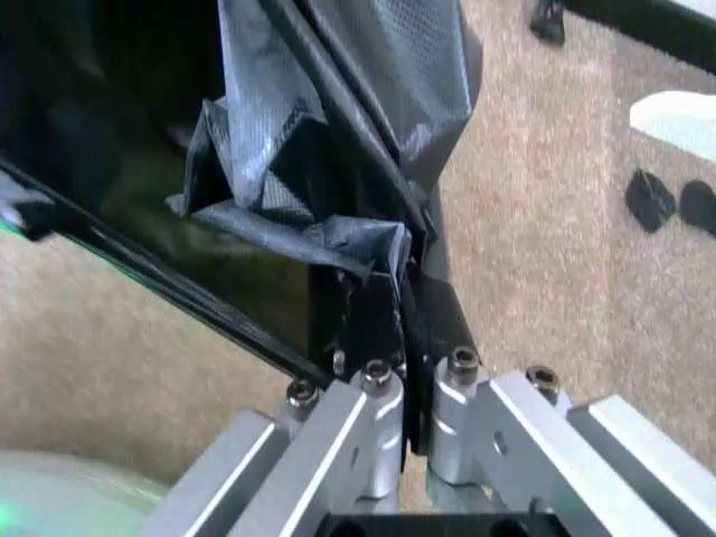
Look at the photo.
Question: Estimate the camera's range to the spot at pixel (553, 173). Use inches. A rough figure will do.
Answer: The distance between the lens and the spot at pixel (553, 173) is 19 in.

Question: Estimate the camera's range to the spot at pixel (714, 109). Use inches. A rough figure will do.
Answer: The distance between the lens and the spot at pixel (714, 109) is 17 in.

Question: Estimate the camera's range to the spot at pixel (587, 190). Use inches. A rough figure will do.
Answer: The distance between the lens and the spot at pixel (587, 190) is 19 in.

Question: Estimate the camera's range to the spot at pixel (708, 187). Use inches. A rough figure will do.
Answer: The distance between the lens and the spot at pixel (708, 187) is 19 in.

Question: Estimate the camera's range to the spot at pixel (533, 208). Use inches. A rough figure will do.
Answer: The distance between the lens and the spot at pixel (533, 208) is 18 in.

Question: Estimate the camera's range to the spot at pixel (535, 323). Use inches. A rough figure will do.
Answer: The distance between the lens and the spot at pixel (535, 323) is 17 in.

